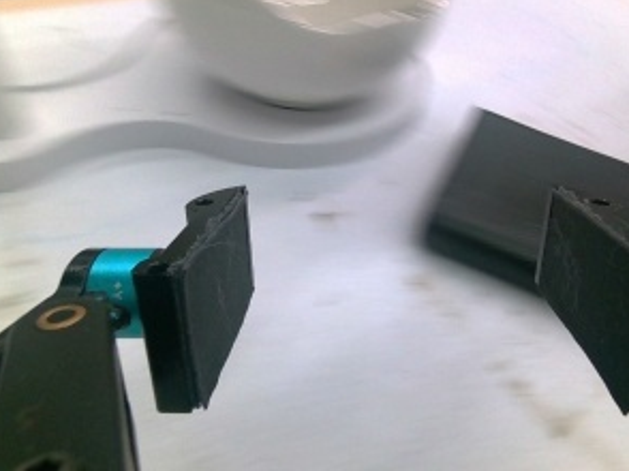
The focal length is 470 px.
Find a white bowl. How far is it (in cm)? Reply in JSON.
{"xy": [307, 26], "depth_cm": 17.6}
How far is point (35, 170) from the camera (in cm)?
19.4
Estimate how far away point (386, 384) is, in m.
0.16
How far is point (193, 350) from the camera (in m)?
0.07
